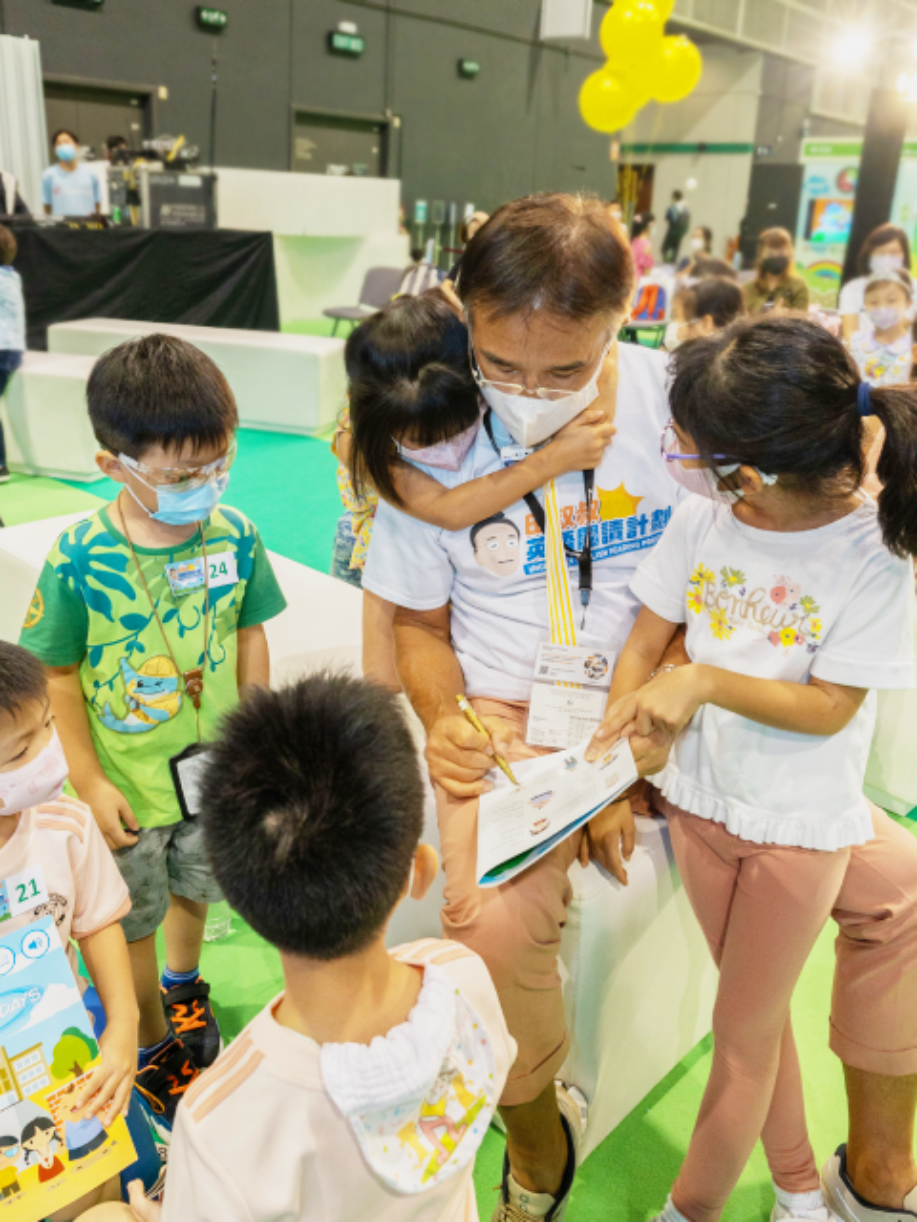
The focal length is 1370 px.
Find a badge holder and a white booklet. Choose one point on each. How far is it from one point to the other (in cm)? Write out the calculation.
Badge holder: pixel (568, 692), depth ≈ 158.4 cm
White booklet: pixel (545, 806), depth ≈ 139.2 cm
Gap in the image plane ≈ 11.2 cm
Depth gap = 158.4 - 139.2 = 19.2 cm
Total distance = sqrt(gap in the image plane^2 + depth gap^2) = sqrt(11.2^2 + 19.2^2) = 22.2 cm
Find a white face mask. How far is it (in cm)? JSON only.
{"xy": [539, 411], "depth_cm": 156.8}
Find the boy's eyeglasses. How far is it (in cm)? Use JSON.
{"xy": [182, 470], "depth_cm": 152.5}
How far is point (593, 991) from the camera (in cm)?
154.6
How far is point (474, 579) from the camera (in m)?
1.648
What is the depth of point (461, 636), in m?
1.688
